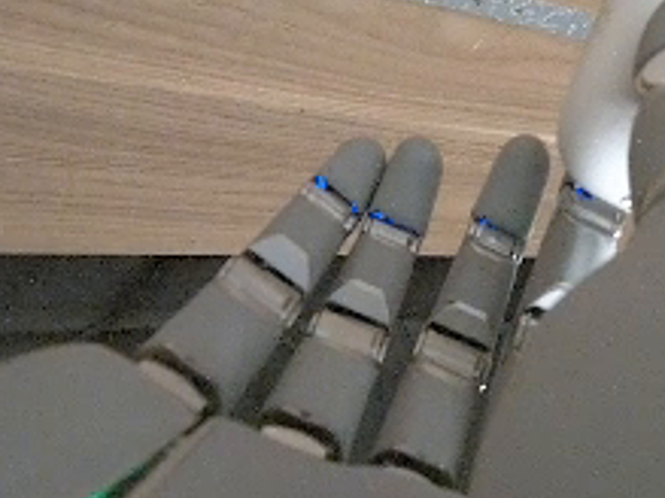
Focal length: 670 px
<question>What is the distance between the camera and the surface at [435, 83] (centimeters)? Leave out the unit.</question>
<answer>43.1</answer>
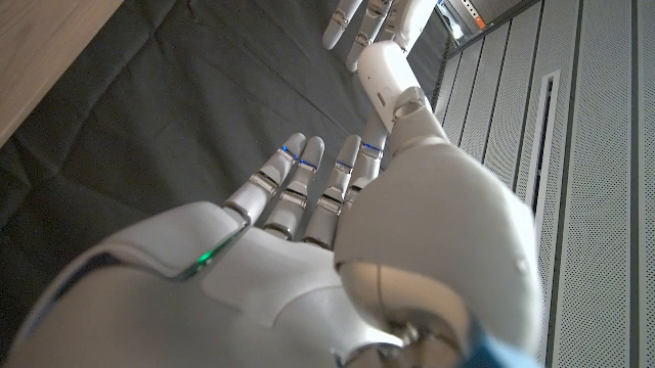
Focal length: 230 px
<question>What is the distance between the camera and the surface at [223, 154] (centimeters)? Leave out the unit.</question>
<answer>47.5</answer>
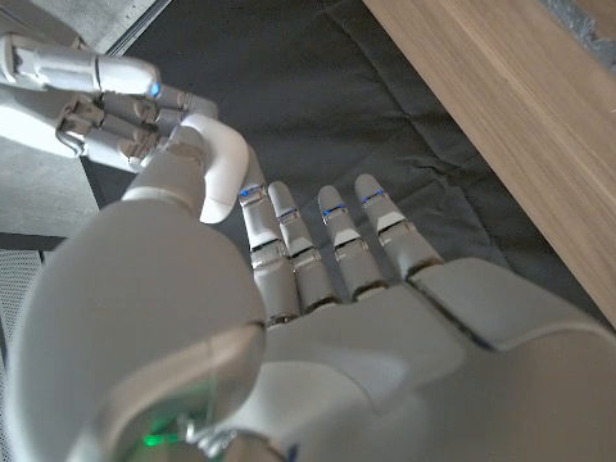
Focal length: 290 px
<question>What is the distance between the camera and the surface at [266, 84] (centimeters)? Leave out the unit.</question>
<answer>63.1</answer>
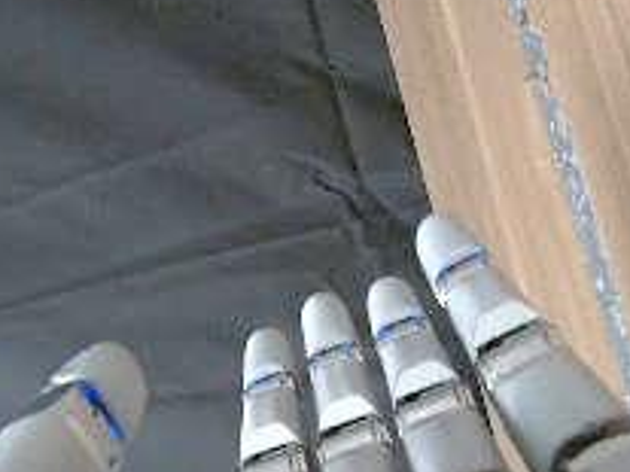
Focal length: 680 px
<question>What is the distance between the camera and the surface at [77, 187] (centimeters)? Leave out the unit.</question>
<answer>60.7</answer>
